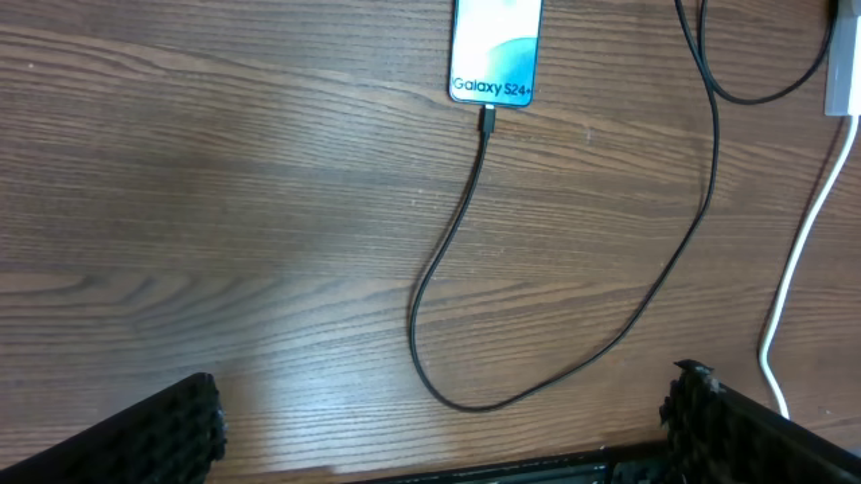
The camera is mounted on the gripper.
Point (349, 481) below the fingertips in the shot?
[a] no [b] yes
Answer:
[b] yes
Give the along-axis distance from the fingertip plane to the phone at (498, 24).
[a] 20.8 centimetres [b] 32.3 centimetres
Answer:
[b] 32.3 centimetres
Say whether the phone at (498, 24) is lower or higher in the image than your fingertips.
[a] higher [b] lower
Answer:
[a] higher
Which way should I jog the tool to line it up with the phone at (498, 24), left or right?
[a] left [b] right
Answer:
[b] right
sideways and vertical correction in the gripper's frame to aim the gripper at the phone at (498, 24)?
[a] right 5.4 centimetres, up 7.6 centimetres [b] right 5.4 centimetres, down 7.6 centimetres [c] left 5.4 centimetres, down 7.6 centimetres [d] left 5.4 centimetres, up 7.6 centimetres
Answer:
[a] right 5.4 centimetres, up 7.6 centimetres
